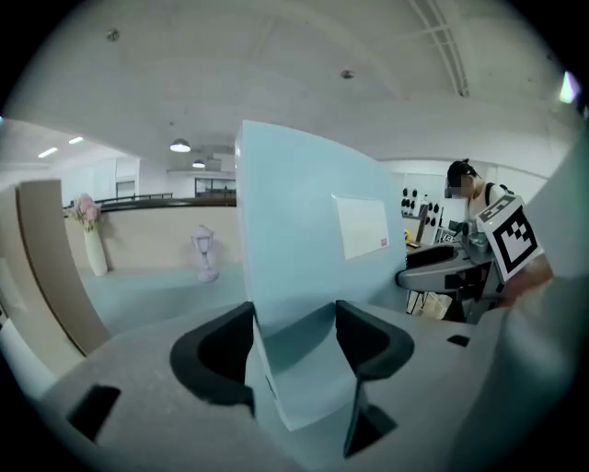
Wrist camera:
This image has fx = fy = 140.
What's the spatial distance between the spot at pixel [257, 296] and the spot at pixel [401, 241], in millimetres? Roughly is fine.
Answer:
They're about 186 millimetres apart.
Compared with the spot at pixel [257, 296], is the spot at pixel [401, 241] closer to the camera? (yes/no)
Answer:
No.
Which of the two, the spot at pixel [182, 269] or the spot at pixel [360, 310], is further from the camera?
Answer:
I think the spot at pixel [182, 269].
